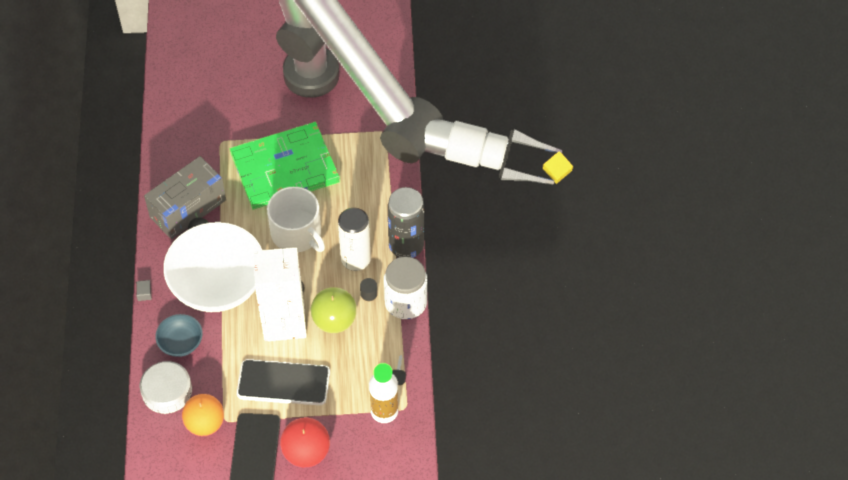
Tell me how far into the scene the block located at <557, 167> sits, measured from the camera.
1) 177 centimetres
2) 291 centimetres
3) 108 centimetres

2

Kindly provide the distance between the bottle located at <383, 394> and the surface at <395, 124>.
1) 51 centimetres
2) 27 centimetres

1

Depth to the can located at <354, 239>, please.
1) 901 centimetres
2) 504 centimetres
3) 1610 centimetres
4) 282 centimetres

4

